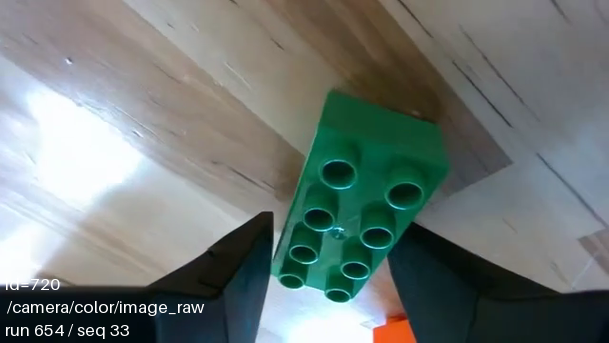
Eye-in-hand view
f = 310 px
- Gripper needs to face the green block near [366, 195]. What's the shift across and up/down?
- right: 4 millimeters, then up: 26 millimeters
